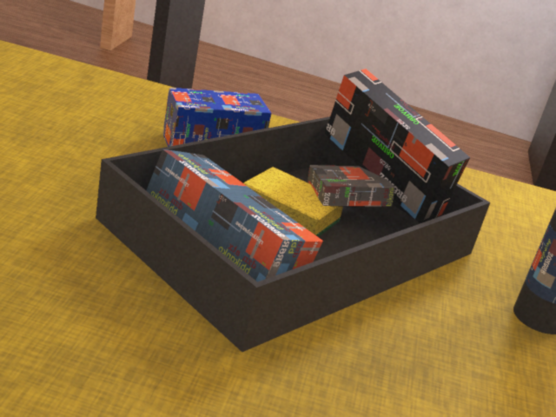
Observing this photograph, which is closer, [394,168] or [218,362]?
[218,362]

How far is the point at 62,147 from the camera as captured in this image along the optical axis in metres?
1.018

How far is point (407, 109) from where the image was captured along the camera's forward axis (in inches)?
37.63

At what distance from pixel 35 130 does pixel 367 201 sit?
17.69 inches

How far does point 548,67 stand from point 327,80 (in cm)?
98.3

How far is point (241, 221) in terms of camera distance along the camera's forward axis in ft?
2.572

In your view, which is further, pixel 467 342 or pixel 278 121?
pixel 278 121

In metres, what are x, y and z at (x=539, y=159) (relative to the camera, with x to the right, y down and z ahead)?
(1.038, -0.195, 3.133)

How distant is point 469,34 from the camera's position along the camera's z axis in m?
3.429

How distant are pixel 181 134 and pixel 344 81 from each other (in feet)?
0.751

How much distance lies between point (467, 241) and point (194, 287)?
36.8 cm

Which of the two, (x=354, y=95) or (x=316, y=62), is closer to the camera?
(x=354, y=95)

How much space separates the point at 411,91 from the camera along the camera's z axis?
3617mm

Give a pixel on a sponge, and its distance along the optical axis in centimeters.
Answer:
(295, 200), 94.4 centimeters

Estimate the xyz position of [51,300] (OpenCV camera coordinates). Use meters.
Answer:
(-0.215, 0.087, 0.748)

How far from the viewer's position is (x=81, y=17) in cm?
379.4

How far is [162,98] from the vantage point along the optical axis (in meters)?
1.222

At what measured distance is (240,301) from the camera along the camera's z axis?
72.2cm
